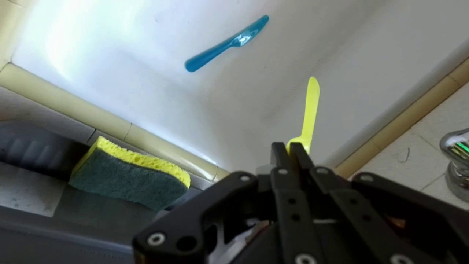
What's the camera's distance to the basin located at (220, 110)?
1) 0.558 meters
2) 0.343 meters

1)

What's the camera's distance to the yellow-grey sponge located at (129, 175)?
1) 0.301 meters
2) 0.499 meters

1)

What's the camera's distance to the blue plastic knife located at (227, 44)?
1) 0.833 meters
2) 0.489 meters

2)

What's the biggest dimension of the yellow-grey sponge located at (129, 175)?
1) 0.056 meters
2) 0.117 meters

2)

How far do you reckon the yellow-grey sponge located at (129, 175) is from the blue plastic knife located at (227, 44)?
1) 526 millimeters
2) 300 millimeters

2)

